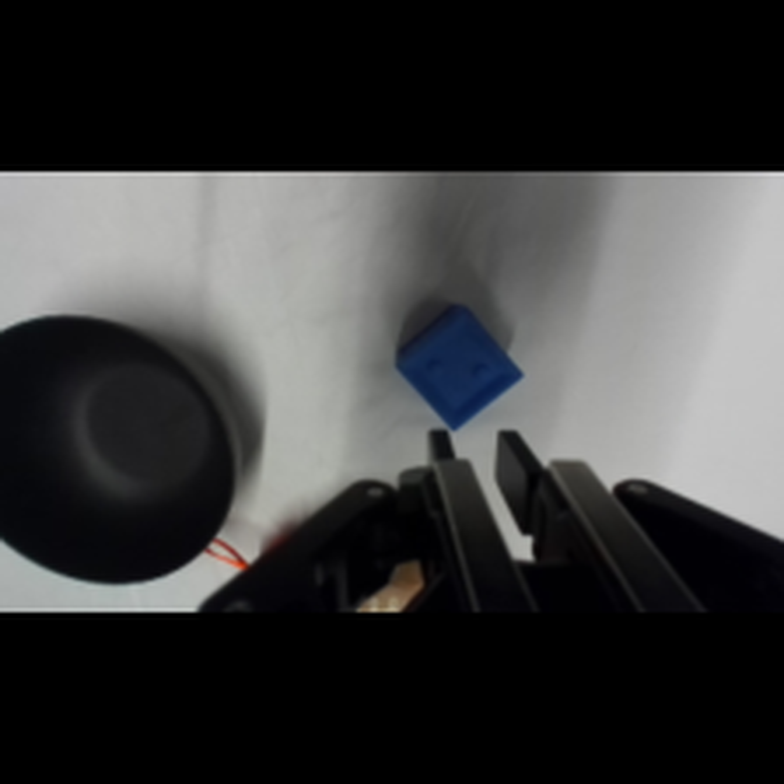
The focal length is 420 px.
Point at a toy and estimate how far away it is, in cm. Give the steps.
Position in the image: (456, 365)
Edge pixels: (424, 395), (491, 338)
Apparent size = √((491 − 424)² + (395 − 338)²) = 88 px
Physical size ≈ 5.1 cm
Depth = focal length × physical size / apparent size = 420 × 5.1 / 88 = 24.3 cm
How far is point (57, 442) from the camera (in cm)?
30.5
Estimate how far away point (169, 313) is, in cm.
29.5
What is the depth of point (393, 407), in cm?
31.0
